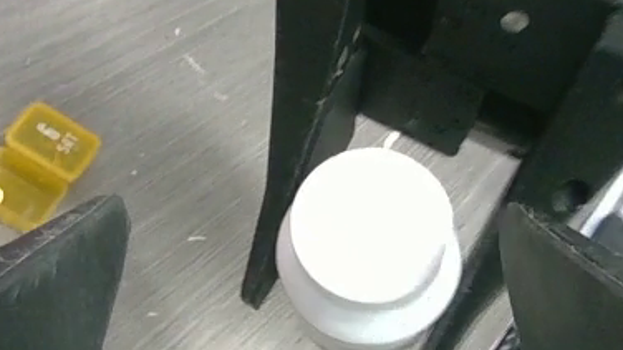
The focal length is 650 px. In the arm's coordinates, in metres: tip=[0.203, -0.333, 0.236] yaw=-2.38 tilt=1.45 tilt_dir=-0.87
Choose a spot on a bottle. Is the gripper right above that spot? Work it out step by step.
Bottle: pixel (367, 238)
Going straight down, the gripper lands at: (300, 224)
Offset right in the image ≈ 0.014 m
Offset up in the image ≈ -0.003 m
Image right, in the arm's axes = (cos(yaw), sin(yaw)) = (cos(-2.38), sin(-2.38)) = (-0.724, -0.690)
Image up, in the arm's axes = (-sin(yaw), cos(yaw)) = (0.690, -0.724)
Move = offset right · image right + offset up · image up = 0.014 · (-0.724, -0.690) + (-0.003) · (0.690, -0.724) = (-0.012, -0.007) m
Target = tip + move = (0.203, -0.333) + (-0.012, -0.007) = (0.191, -0.340) m
Distance to move = √((-0.012)² + (-0.007)²) = 0.014 m
Lined up (within 0.02 m)? 0.014 < 0.02, so yes
